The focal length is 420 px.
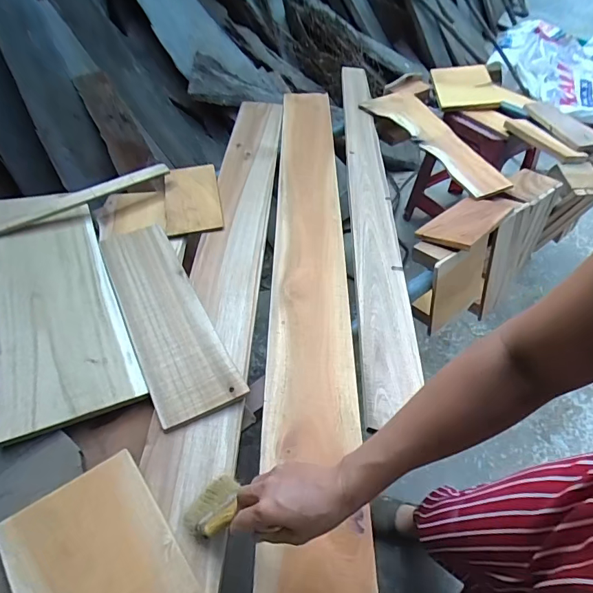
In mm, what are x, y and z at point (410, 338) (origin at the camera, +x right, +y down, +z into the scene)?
(221, 81, 808)

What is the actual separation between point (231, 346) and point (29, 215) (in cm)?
59.3

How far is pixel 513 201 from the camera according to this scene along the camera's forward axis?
1030 mm

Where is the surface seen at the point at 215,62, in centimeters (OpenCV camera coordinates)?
(-32.4, -93.5, 166.6)

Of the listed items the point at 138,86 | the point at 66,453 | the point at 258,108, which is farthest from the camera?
the point at 138,86

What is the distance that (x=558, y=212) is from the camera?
46.09 inches

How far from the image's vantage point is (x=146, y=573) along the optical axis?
0.516m

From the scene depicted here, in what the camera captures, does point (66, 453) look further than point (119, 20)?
No

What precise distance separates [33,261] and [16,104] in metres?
0.684

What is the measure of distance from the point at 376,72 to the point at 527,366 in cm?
211.7

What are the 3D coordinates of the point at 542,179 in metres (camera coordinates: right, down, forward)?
(0.656, -0.311, 1.110)

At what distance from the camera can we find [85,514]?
0.550 meters

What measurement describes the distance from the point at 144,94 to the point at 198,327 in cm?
109.0

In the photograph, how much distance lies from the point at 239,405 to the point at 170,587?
10.42 inches

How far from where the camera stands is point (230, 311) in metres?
0.823

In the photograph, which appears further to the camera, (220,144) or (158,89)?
(220,144)

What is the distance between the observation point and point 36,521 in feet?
1.779

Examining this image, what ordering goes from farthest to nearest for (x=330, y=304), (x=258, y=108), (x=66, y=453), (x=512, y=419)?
(x=258, y=108)
(x=330, y=304)
(x=66, y=453)
(x=512, y=419)

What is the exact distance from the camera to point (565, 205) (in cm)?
115.1

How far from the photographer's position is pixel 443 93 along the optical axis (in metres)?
1.465

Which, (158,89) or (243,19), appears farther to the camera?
(243,19)

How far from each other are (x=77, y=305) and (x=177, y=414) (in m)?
0.330

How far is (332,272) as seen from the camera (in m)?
0.942
